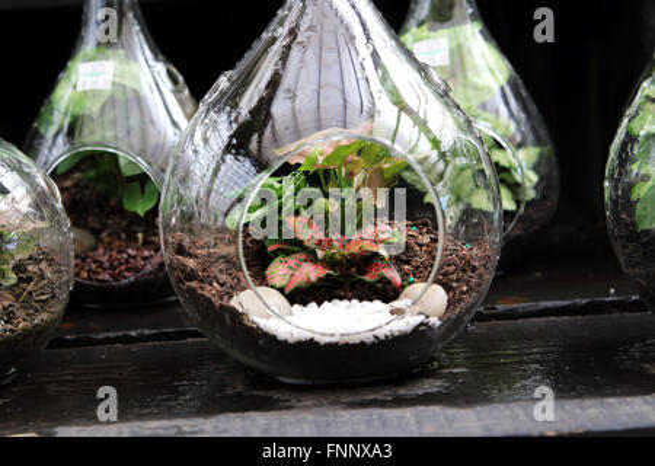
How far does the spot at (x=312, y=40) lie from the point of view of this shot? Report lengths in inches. 23.2
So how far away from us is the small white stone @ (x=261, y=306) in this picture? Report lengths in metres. 0.570
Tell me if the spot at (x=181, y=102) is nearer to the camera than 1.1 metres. yes
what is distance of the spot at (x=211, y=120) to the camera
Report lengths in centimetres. 59.6
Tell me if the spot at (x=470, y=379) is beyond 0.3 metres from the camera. yes
